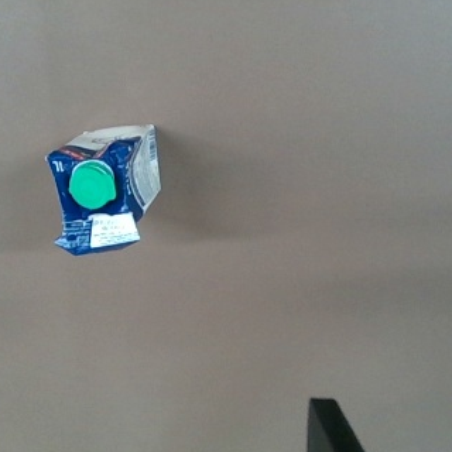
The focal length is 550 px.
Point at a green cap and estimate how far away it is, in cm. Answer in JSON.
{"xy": [92, 185], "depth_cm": 38.9}
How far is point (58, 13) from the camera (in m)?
0.55
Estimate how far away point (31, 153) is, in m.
0.58
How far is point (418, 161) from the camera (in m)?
0.58
